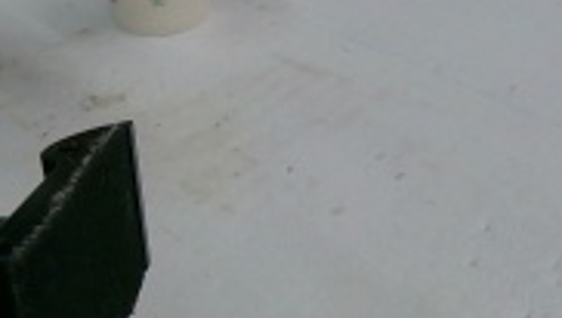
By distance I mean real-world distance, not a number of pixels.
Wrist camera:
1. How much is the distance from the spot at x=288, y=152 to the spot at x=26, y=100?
13.5 centimetres
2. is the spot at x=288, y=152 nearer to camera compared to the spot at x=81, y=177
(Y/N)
N
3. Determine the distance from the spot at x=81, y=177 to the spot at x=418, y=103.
23.6 centimetres
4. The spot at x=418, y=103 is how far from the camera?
30.7 centimetres
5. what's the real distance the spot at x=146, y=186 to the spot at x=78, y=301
18.8 centimetres
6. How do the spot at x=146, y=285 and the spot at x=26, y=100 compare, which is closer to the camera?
The spot at x=146, y=285
